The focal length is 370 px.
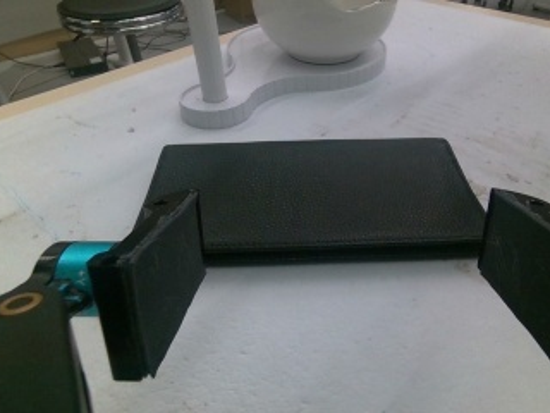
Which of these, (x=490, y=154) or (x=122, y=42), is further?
(x=122, y=42)

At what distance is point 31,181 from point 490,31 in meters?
0.54

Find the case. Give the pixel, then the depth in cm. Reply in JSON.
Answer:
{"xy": [310, 198], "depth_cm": 21.1}

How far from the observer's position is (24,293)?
2.84 inches

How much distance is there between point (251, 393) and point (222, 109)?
0.706 feet

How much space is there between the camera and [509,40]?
0.44 m

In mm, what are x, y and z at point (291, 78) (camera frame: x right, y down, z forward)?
(16, -117, 340)

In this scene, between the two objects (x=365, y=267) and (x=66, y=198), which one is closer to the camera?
(x=365, y=267)

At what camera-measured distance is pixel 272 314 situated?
176mm

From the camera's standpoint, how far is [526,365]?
0.15 metres

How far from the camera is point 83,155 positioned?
0.28 metres

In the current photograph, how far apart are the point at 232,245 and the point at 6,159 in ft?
0.66

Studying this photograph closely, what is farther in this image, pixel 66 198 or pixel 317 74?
pixel 317 74

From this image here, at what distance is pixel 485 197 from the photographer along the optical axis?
0.23 meters

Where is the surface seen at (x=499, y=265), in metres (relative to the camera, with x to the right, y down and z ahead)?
(0.059, 0.016, 0.093)

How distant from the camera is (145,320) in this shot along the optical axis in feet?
0.24

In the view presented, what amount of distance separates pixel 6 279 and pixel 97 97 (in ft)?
0.68

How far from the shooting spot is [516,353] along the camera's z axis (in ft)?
0.50
